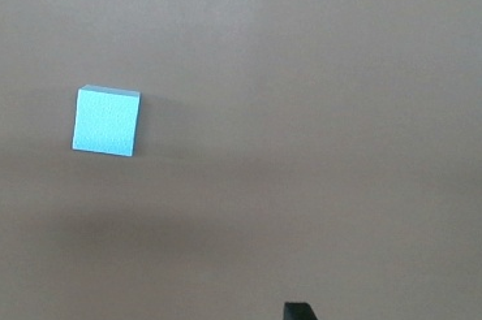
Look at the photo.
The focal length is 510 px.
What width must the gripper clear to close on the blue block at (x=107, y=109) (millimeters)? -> about 60 mm
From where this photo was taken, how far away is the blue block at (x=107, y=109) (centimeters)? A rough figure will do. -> about 50 cm
